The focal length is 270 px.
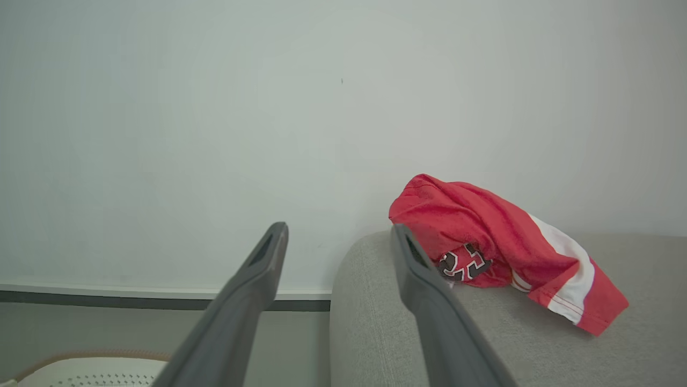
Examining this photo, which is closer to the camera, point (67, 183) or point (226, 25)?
point (226, 25)

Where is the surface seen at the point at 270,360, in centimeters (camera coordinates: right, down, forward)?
(-16.7, 34.3, 60.6)

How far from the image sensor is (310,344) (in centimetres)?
65.2

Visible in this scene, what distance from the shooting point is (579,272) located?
0.823 feet

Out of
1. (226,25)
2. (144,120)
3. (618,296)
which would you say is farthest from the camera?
(144,120)

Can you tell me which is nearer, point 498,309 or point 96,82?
point 498,309

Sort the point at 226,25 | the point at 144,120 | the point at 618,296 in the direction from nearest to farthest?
1. the point at 618,296
2. the point at 226,25
3. the point at 144,120

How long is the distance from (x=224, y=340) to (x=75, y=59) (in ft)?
2.282

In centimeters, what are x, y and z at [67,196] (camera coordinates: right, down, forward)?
(-62.1, -4.0, 56.7)

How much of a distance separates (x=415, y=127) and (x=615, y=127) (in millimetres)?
493

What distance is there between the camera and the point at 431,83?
0.522 metres

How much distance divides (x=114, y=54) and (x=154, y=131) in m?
0.147

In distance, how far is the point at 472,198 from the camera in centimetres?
33.5

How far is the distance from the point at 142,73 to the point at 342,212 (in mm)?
482

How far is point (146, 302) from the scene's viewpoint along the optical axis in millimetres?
699

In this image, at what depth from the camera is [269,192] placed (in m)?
0.596

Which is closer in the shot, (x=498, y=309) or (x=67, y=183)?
(x=498, y=309)

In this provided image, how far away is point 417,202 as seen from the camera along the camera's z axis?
0.366 m

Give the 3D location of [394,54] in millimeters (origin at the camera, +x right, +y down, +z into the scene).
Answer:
(102, -306, 497)

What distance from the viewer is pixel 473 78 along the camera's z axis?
52.1 centimetres

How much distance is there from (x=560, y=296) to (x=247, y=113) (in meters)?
0.567

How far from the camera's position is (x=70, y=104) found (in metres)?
0.491

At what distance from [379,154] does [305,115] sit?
6.91 inches
